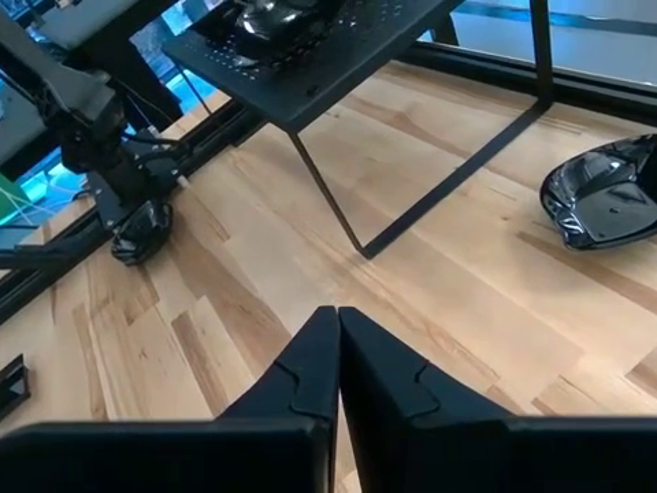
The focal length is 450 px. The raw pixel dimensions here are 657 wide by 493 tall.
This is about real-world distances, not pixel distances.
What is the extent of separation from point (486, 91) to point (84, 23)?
0.849 m

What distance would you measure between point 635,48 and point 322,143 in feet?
5.534

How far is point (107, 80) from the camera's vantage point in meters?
0.905

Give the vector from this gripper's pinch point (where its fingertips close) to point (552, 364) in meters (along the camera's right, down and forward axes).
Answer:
(0.132, 0.053, 0.168)

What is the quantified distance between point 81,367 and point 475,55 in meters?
0.531

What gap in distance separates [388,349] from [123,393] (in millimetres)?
392

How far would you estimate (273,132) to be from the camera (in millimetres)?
589

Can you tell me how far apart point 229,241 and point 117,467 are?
17.85 inches

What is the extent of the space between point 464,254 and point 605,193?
101 millimetres

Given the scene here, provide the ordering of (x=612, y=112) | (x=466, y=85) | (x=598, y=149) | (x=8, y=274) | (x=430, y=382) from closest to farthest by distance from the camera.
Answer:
1. (x=430, y=382)
2. (x=598, y=149)
3. (x=612, y=112)
4. (x=466, y=85)
5. (x=8, y=274)

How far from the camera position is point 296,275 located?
40.7 centimetres

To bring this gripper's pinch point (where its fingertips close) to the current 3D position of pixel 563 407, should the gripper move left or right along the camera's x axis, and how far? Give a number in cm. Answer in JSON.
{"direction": "right", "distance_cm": 13.0}

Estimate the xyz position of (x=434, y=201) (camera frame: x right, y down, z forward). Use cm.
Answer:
(9.3, -3.9, 39.8)

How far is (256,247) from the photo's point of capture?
456 millimetres

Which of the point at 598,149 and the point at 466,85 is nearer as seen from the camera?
the point at 598,149

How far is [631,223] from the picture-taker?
294mm

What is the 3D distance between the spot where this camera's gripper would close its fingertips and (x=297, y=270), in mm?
303

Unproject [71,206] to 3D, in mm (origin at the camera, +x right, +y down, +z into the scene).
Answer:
(-418, -66, 694)

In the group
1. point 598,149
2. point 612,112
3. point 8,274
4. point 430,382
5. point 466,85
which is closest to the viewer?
point 430,382

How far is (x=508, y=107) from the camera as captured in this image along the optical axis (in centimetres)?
43.8

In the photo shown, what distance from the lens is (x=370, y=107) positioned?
1.753 ft

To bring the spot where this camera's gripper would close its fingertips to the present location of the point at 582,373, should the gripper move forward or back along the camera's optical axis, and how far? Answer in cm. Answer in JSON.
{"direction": "forward", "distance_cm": 15.8}

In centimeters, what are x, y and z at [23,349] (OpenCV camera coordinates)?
(-36.1, 12.3, 50.1)

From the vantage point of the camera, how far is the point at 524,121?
1.371ft

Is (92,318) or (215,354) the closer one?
(215,354)

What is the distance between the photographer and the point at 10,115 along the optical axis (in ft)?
3.143
